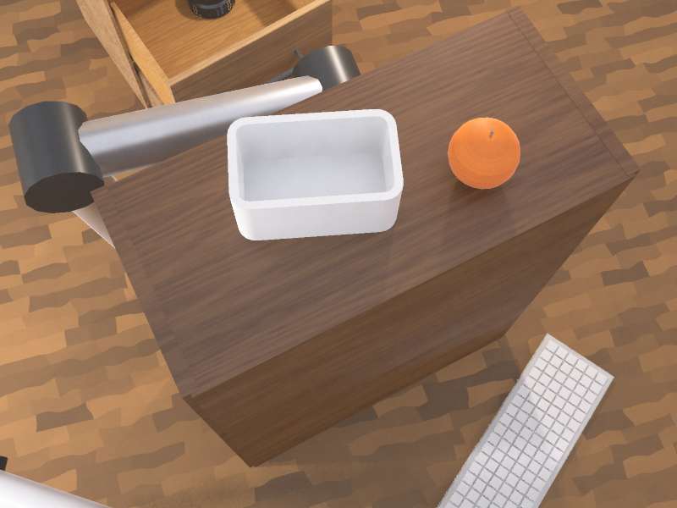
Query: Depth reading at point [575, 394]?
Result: 1.25 m
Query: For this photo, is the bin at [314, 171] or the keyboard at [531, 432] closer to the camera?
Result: the bin
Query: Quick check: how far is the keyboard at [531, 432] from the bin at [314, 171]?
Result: 0.71 m
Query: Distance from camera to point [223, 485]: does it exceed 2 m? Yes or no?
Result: no
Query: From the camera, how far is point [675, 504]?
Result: 1.20 m
